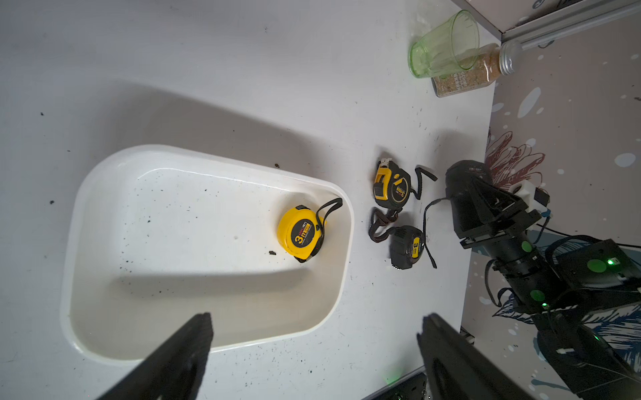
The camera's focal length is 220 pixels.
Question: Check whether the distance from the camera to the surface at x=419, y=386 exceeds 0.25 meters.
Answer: Yes

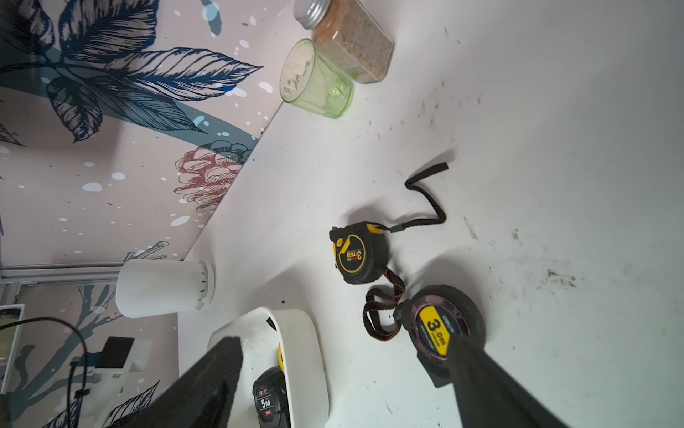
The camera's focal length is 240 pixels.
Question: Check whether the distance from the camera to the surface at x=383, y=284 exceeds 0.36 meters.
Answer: No

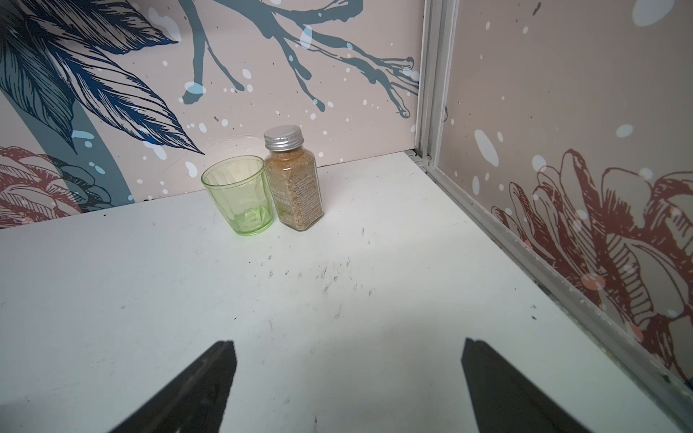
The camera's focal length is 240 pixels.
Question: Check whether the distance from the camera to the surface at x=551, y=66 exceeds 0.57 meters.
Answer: No

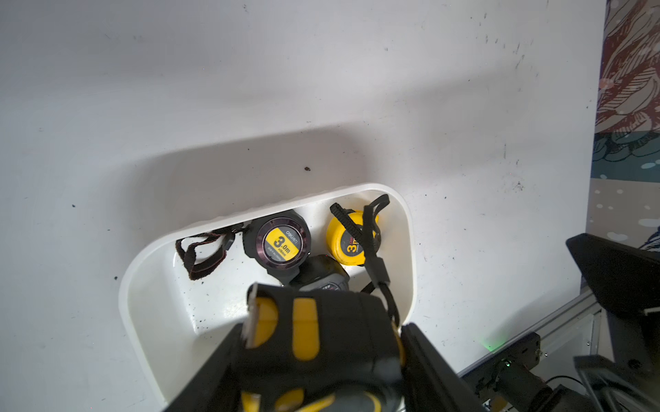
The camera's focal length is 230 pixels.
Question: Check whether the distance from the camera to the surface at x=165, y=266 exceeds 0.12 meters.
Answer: Yes

